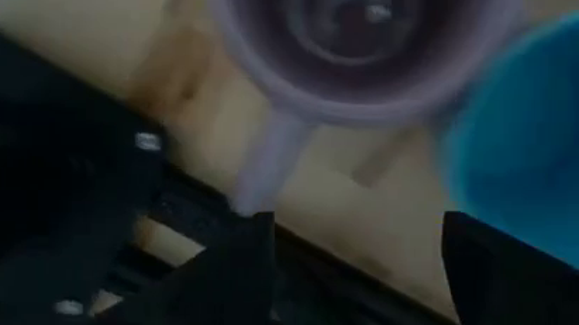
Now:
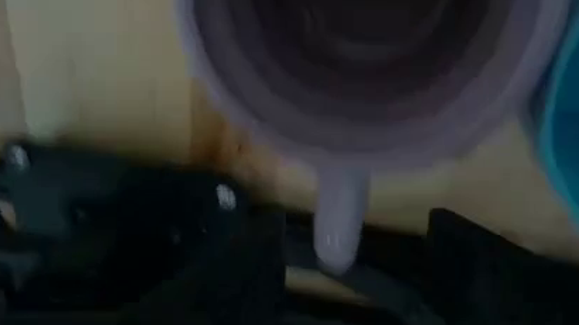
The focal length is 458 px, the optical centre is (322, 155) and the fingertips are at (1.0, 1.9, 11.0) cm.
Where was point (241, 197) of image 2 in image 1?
[164, 147]
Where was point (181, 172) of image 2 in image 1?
[112, 103]
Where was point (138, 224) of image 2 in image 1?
[44, 139]
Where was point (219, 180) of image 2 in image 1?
[146, 126]
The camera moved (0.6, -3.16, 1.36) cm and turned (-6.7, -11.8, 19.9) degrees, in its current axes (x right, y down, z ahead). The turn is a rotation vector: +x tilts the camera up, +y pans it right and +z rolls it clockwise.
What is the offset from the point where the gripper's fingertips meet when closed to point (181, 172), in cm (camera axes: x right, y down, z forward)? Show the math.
Same point in image 1: (112, 103)
Lens distortion: small
Without the rotation = (112, 103) rotated by (6.7, 11.8, -19.9) degrees = (201, 110)
Shift in y = 110 − 172 = -62 px
Pixels from centre = 110 − 155 = -45 px
Depth = (focal length × move down − pixels from centre × move ahead) ÷ shift = (458 × (-3.16) − (-45) × 1.36) ÷ (-62) = (-1447.28 − (-61.2)) ÷ (-62) = -1386.08 ÷ (-62) = 22.4 cm
Right of the camera = (x − centre x) × depth ÷ focal length = (181 − 322) × 22.4 ÷ 458 = -6.9 cm
Down from the camera = (y − centre y) × depth ÷ focal length = (172 − 155) × 22.4 ÷ 458 = 0.8 cm
Offset = (right, down, depth) − fingertips = (-6.9, 0.8, 22.4) − (1.0, 1.9, 11.0) = (-7.9, -1.1, 11.4) cm
If I closed now, would that point be between the fingertips? no
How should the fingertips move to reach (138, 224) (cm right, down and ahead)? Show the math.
Same point in image 1: (44, 139)
Lens distortion: small
Without the rotation = (44, 139) rotated by (6.7, 11.8, -19.9) degrees = (160, 162)
Shift in y = 162 − 224 = -62 px
Pixels from centre = 162 − 155 = 7 px
Depth = (focal length × move down − pixels from centre × move ahead) ÷ shift = (458 × (-3.16) − 7 × 1.36) ÷ (-62) = (-1447.28 − 9.52) ÷ (-62) = -1456.8 ÷ (-62) = 23.5 cm
Right of the camera = (x − centre x) × depth ÷ focal length = (138 − 322) × 23.5 ÷ 458 = -9.4 cm
Down from the camera = (y − centre y) × depth ÷ focal length = (224 − 155) × 23.5 ÷ 458 = 3.5 cm
Offset = (right, down, depth) − fingertips = (-9.4, 3.5, 23.5) − (1.0, 1.9, 11.0) = (-10.4, 1.6, 12.5) cm
If I closed now, would that point be between the fingertips? no
